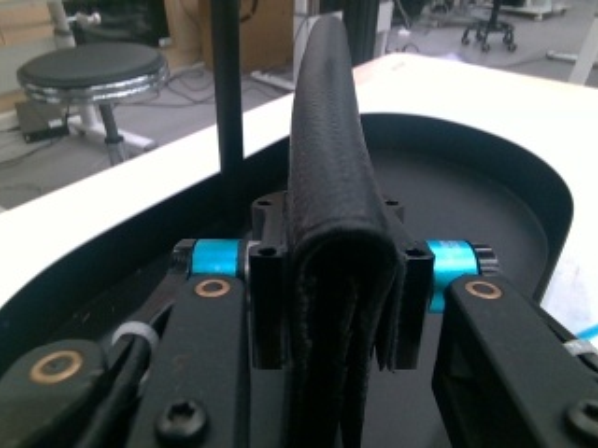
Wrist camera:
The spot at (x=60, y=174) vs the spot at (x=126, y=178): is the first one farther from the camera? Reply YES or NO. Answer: YES
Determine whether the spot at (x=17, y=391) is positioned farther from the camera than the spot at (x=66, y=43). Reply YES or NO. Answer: NO
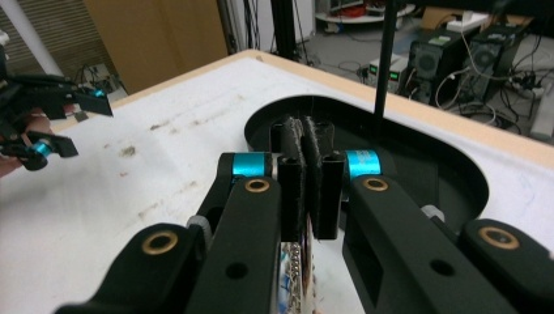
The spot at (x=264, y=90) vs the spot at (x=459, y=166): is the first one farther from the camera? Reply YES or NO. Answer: YES
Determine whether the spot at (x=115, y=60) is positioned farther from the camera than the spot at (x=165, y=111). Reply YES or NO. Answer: YES
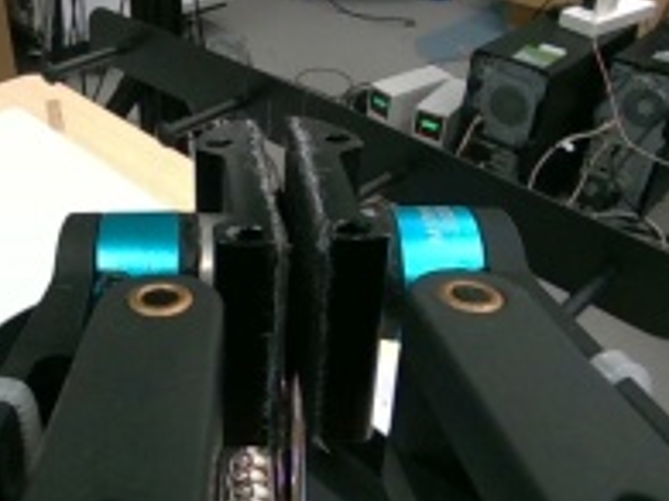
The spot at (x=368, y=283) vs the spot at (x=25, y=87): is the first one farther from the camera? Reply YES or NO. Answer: NO
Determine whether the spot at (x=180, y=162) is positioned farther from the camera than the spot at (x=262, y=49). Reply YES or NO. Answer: NO
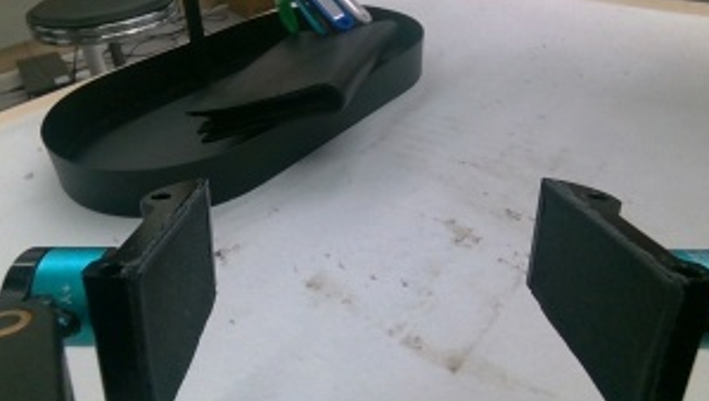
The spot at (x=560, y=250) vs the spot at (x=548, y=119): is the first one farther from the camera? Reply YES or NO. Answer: NO
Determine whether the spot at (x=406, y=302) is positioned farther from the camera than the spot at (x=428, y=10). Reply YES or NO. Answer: NO
